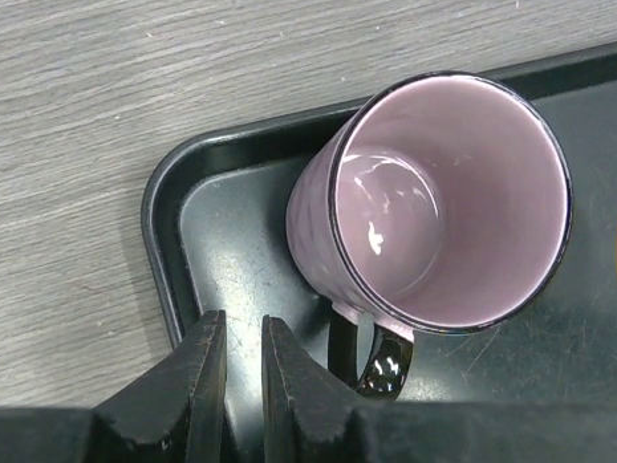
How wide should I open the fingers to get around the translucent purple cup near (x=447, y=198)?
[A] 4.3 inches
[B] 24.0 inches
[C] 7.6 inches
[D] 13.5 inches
A
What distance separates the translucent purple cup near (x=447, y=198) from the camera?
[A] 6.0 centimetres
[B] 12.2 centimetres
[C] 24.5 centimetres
C
